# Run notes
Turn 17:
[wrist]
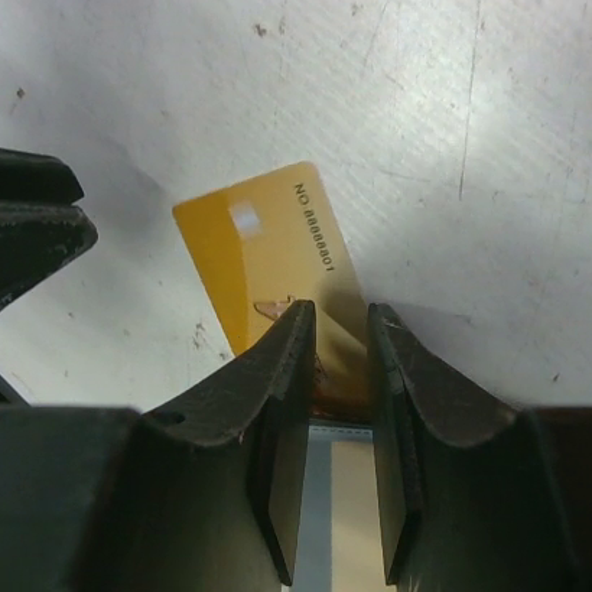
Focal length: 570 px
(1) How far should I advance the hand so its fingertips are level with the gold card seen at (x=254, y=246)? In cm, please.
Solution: 2.2 cm.
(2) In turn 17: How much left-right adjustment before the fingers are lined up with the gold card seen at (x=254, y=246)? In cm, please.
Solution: 2.5 cm left.
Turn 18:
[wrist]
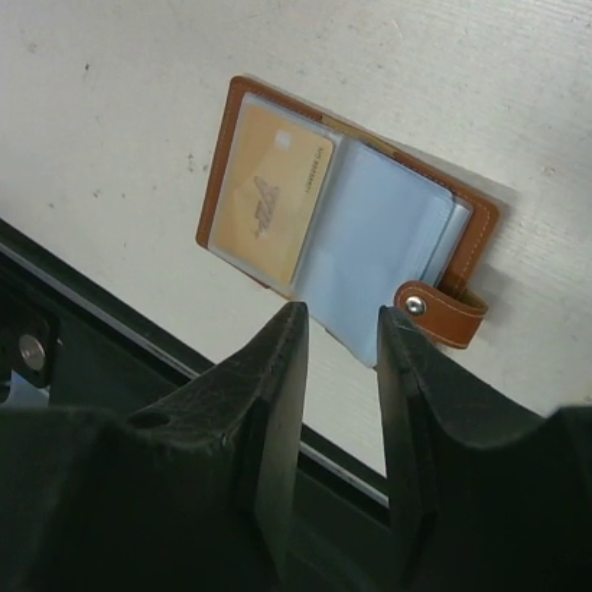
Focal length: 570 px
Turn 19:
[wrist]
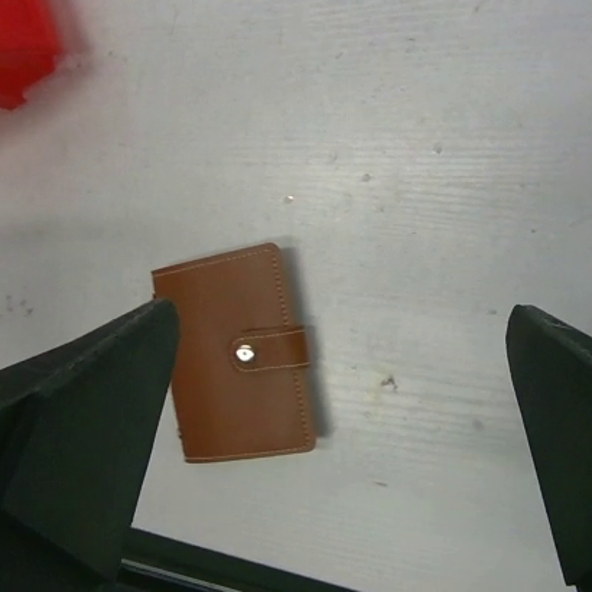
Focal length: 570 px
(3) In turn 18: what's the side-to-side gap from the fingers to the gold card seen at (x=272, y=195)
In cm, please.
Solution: 3.9 cm left.
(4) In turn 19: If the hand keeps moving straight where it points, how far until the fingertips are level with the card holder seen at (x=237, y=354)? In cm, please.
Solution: 5.7 cm.
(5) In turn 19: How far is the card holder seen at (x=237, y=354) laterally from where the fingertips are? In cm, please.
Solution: 5.4 cm left.
